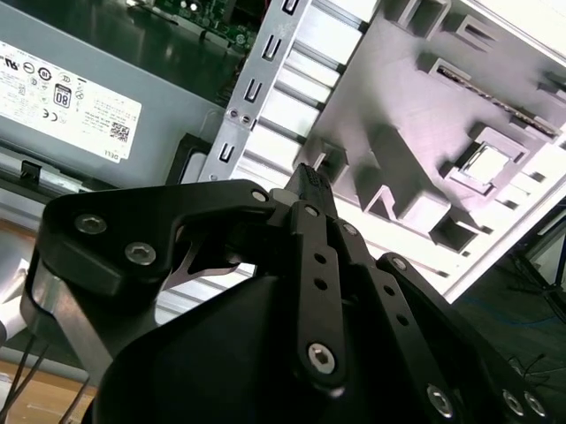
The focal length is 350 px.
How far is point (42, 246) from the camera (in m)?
0.073
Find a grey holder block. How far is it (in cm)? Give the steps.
Location: (419, 17)
Edge pixels: (389, 19), (443, 19)
Size in pixels = 443 − 389 = 54 px
Real size ≈ 4.2 cm
Depth = focal length × real size / size in pixels = 350 × 4.2 / 54 = 27.2 cm
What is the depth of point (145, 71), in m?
0.186
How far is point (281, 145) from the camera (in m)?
0.372
